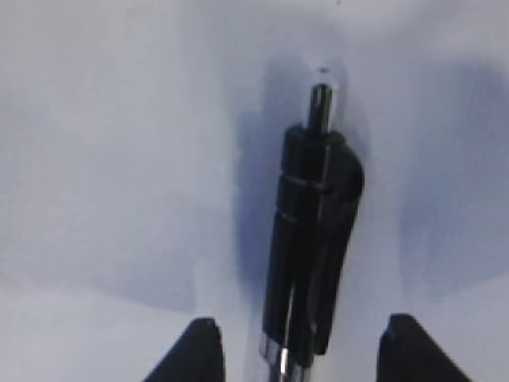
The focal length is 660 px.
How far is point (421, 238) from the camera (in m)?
0.135
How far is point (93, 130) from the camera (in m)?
0.128
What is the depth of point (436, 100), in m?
0.124
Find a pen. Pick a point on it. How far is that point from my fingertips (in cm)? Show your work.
Where the fingertips would meet: at (295, 335), depth ≈ 12.1 cm
Pen: at (297, 346), depth ≈ 13.4 cm
Forward = object depth − fingertip depth = 13.4 − 12.1 = 1.3 cm
Right of the fingertips ≈ 0.0 cm
Down from the fingertips ≈ 0.5 cm
Total distance = √(forward² + right² + down²) = √(1.3² + 0.0² + 0.5²) = 1.4 cm
